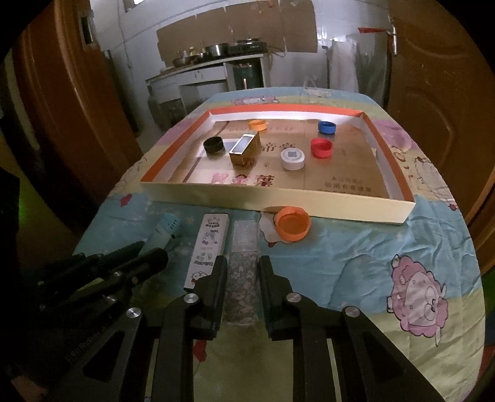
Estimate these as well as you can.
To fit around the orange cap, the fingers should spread 32 millimeters.
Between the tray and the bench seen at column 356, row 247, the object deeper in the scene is the tray.
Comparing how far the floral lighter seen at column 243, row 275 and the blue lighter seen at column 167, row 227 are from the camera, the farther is the blue lighter.
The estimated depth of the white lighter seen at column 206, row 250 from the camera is 157 millimeters.
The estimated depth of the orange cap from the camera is 162 millimeters.
